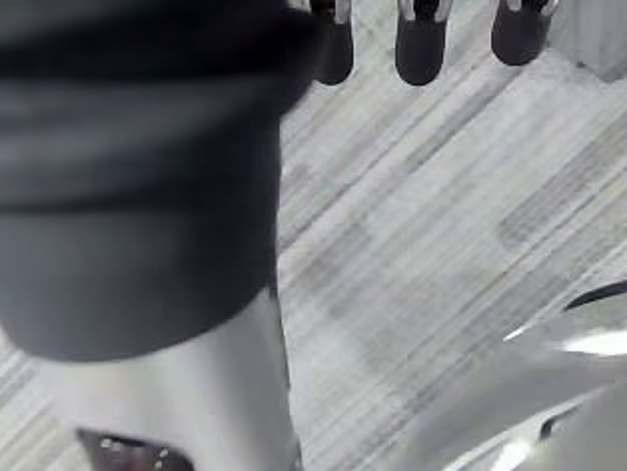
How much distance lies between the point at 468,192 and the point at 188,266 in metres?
0.601

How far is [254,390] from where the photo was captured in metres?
0.070

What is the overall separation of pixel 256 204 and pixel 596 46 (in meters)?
0.572

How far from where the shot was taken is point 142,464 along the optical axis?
0.066 m

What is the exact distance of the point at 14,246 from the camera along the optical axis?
0.183 feet

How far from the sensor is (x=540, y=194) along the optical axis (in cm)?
59.8

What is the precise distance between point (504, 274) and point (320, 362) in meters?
0.226

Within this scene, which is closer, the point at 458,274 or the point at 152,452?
the point at 152,452

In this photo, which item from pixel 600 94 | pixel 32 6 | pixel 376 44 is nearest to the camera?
pixel 32 6

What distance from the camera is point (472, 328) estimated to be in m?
0.615

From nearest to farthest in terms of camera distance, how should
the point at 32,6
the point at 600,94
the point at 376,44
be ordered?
the point at 32,6 → the point at 600,94 → the point at 376,44

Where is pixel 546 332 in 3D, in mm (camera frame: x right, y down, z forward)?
(83, 34, 213)

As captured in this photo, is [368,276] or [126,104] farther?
[368,276]

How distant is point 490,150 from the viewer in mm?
626

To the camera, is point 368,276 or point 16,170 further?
point 368,276

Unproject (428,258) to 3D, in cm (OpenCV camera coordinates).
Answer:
(12.4, 2.3, 64.4)

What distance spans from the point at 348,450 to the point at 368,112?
0.376 m

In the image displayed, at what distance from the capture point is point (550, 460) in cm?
16.5

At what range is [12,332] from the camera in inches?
2.50

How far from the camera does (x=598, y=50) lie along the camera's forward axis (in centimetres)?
53.7

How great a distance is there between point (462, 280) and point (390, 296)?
0.081 meters

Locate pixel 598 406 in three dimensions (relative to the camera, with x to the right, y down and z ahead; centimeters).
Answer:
(8.2, 4.9, 17.0)

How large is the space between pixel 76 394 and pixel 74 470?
2.731 ft
